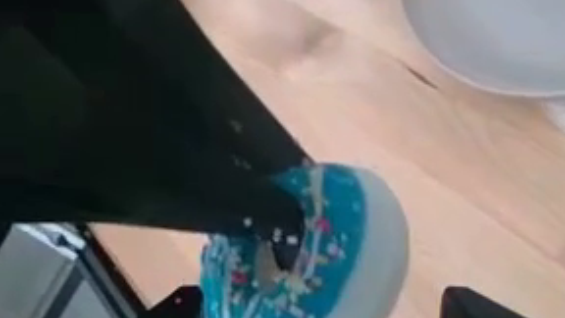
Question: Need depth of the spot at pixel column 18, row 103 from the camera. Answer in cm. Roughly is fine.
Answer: 10

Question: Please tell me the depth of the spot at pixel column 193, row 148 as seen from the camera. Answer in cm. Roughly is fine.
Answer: 12

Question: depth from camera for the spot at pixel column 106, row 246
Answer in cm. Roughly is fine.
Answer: 51

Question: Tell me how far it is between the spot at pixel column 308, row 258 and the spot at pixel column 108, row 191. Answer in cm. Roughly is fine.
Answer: 4

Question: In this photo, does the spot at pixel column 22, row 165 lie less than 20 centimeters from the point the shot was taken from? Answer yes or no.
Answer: yes

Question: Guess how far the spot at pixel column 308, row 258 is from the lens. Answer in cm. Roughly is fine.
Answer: 12

